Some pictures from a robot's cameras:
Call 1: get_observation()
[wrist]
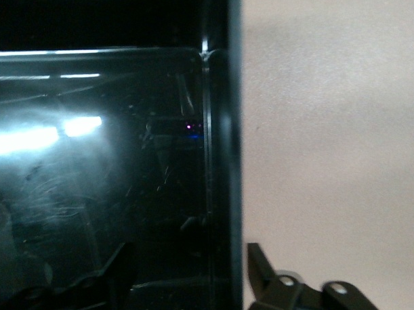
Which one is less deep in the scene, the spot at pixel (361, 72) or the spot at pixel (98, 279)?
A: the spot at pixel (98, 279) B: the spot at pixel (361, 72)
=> A
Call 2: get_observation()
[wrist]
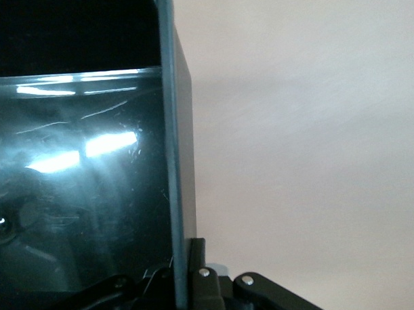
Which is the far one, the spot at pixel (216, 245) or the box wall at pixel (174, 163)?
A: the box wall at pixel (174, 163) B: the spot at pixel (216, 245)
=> B
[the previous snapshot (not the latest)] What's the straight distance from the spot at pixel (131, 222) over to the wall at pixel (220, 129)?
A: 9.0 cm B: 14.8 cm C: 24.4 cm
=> A
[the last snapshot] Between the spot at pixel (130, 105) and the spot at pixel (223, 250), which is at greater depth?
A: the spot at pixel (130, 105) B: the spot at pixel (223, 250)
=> B
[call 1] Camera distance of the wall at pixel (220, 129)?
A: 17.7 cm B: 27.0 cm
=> A
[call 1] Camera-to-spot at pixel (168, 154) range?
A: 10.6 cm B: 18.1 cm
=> B
